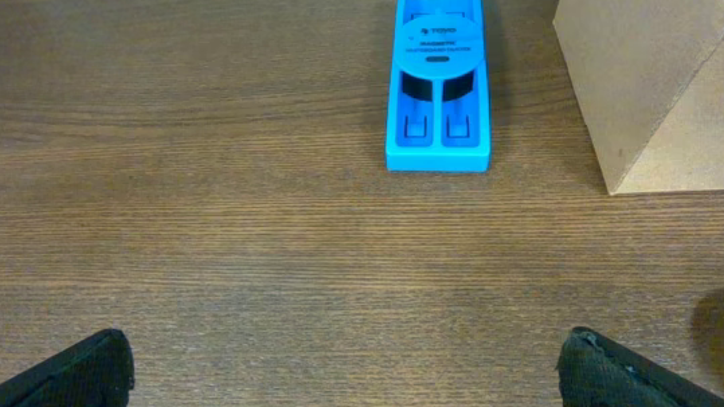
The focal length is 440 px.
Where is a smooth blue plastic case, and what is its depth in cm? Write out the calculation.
Location: (439, 122)
Edges: (391, 76), (486, 76)
Span in pixels = 486 - 391 = 95 px
True span ≈ 5.1 cm
Depth = focal length * true span / span in pixels = 440 * 5.1 / 95 = 23.6 cm
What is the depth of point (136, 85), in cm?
31.0
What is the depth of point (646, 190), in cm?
20.8
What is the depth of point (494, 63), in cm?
27.1
